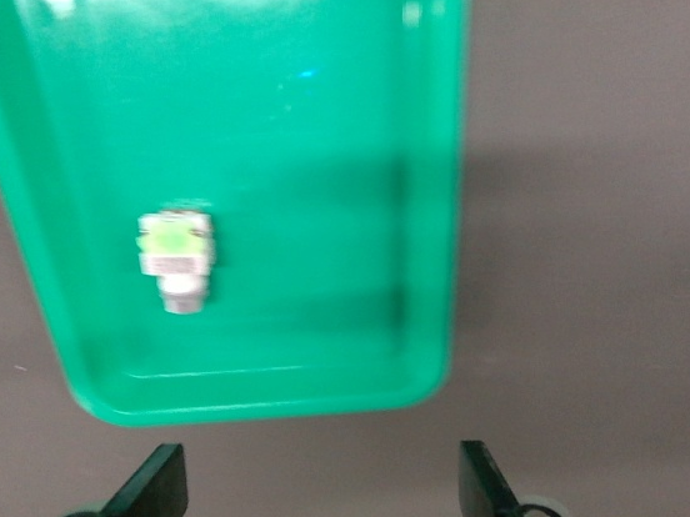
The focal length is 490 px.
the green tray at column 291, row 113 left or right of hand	left
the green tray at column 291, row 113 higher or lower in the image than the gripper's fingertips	higher
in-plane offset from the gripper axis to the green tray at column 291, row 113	3 centimetres left / 16 centimetres up
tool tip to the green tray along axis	15 centimetres
